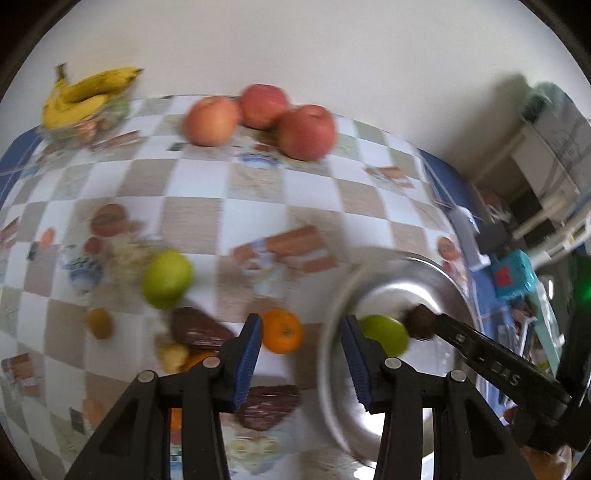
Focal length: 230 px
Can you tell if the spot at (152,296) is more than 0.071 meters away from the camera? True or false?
True
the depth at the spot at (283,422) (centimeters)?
Roughly 15.8 centimeters
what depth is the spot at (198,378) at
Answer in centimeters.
Roughly 6.4 centimeters
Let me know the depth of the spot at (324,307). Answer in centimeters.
Roughly 21.2 centimeters
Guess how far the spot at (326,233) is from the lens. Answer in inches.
Roughly 9.4 inches
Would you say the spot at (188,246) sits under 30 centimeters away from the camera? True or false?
True
